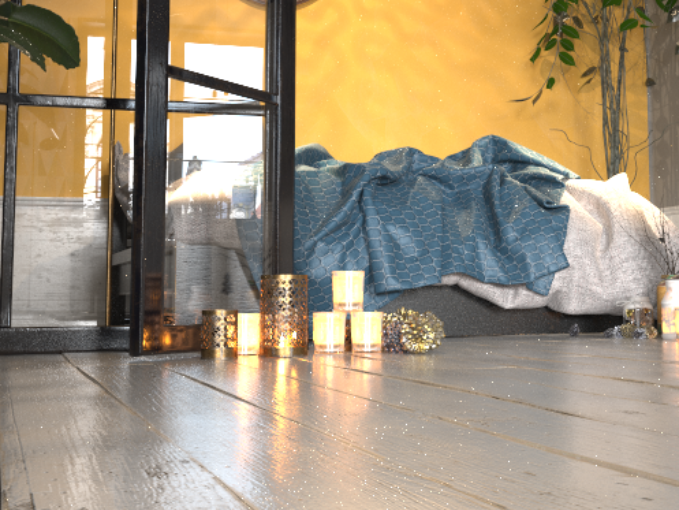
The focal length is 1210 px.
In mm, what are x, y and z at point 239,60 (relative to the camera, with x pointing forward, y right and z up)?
(3085, -253, 494)

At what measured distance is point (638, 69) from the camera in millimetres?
6573

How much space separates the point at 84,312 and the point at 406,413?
184 centimetres

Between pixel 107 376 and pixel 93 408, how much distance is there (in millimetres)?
649

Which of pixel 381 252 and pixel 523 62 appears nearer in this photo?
pixel 381 252

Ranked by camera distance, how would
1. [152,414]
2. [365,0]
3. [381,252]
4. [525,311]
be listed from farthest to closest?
1. [365,0]
2. [525,311]
3. [381,252]
4. [152,414]

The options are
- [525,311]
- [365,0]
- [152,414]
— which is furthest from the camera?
[365,0]

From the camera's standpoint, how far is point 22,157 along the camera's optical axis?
123 inches

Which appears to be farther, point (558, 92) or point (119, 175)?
point (558, 92)

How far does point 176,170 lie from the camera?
2.85 meters

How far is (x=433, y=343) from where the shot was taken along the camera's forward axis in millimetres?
2942

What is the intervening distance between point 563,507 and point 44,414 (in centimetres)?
86

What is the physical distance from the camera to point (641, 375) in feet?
6.59

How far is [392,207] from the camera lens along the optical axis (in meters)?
3.85

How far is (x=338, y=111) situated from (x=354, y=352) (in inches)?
130

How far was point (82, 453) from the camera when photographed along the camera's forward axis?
1111mm

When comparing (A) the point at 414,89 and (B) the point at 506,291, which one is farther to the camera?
(A) the point at 414,89

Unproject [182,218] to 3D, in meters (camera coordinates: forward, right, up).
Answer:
(2.87, -0.36, 0.09)

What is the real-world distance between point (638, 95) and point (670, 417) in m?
5.47

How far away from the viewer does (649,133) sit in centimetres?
619

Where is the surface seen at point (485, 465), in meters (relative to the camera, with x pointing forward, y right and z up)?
(1.02, 0.12, -0.18)

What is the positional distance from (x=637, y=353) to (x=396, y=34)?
12.2 ft

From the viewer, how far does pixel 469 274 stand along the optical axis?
12.4 ft
